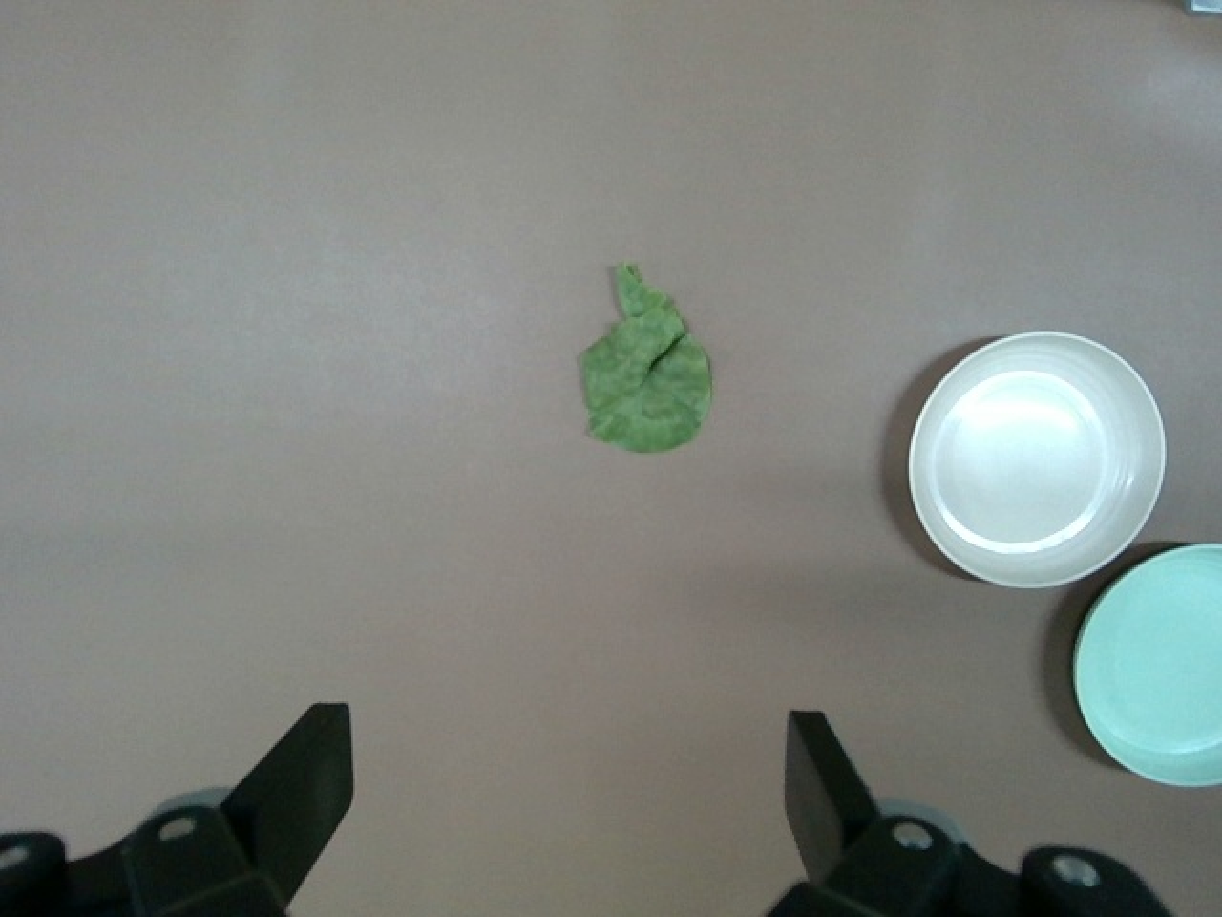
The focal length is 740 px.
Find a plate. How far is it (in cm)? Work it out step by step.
Location: (1037, 457)
Edge pixels: (909, 460), (1163, 460)
Span in the image = 1163 - 909 = 254 px
Real span ≈ 19.7 cm
Depth = focal length · real span / span in the image = 740 · 19.7 / 254 = 57.4 cm
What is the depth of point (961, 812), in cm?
62.2
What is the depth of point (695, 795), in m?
0.62
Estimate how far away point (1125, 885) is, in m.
0.09
